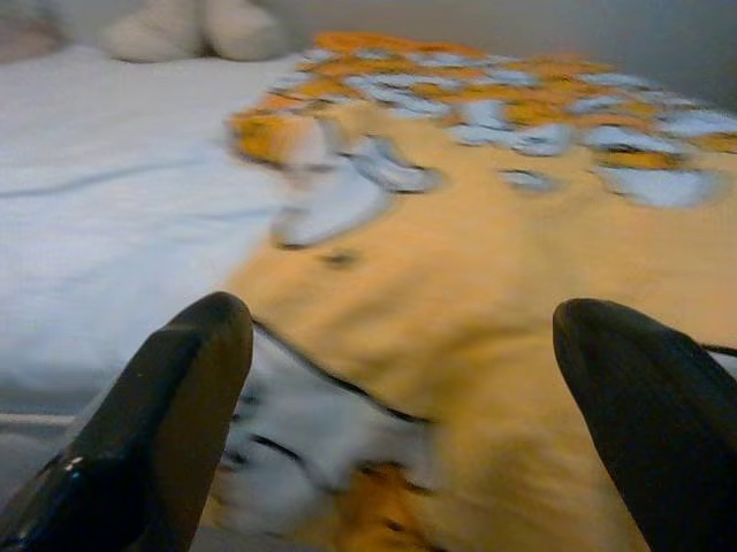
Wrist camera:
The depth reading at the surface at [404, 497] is 13.5 inches.
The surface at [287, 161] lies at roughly 21.4 inches from the camera.
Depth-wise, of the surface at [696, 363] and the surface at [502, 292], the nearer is the surface at [696, 363].
